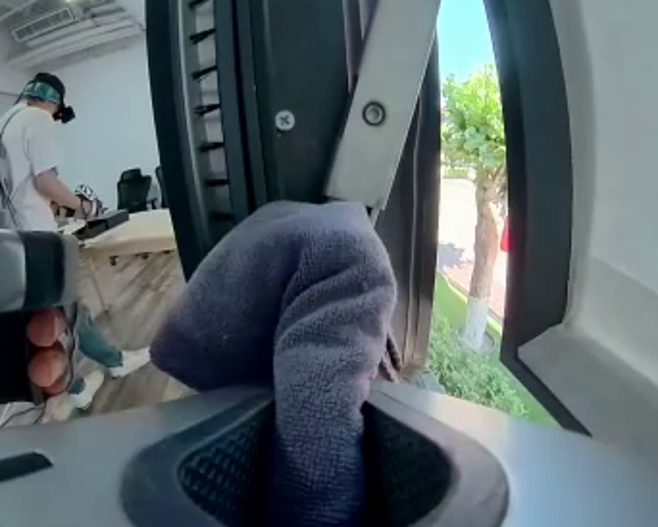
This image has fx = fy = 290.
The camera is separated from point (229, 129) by twelve centimetres.
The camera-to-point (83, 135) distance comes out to two hundred ninety-eight centimetres.
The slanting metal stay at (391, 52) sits eleven centimetres from the camera.
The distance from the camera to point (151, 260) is two hundred eighty-nine centimetres.
